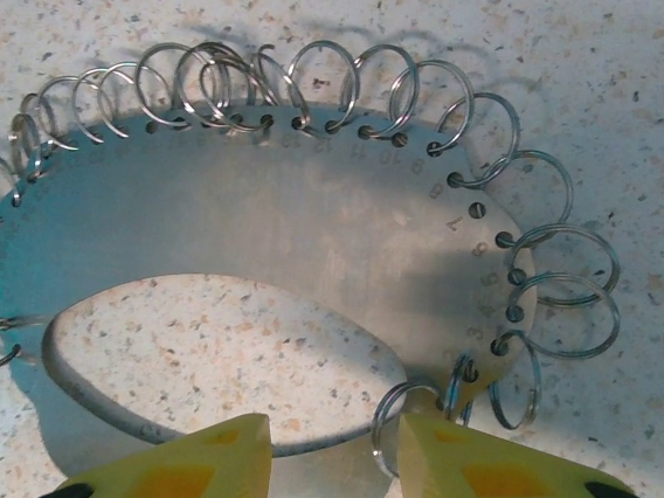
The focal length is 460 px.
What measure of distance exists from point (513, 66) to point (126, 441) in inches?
6.06

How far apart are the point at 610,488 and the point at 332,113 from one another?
0.11 m

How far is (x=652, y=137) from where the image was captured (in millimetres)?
110

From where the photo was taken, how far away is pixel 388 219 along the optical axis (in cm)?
12.4

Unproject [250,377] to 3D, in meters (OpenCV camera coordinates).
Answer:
(-0.023, 0.037, 0.130)

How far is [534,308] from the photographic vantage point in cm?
11.3

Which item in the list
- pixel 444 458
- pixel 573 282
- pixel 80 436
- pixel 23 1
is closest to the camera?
pixel 444 458

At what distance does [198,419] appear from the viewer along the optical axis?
0.13 meters

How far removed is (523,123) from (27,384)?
0.546 ft

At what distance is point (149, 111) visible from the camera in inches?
5.70

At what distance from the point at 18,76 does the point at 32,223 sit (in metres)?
0.06

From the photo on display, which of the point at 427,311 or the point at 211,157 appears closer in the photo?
the point at 427,311

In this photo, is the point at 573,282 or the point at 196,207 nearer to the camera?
the point at 573,282

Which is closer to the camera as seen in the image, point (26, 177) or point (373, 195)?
point (373, 195)

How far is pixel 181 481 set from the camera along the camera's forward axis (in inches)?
2.75

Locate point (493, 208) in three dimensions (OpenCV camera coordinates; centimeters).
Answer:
(4.1, -1.0, 11.7)

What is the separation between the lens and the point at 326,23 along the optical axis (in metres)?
0.13

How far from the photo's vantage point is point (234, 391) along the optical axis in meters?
0.13

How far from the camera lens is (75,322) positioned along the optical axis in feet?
0.48

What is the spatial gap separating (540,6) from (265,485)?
0.13m

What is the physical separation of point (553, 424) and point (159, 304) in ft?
0.37

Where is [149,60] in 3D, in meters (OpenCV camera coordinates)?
(-0.060, -0.061, 0.149)

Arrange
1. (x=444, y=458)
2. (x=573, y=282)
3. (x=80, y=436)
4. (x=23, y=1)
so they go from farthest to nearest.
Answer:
(x=23, y=1), (x=80, y=436), (x=573, y=282), (x=444, y=458)
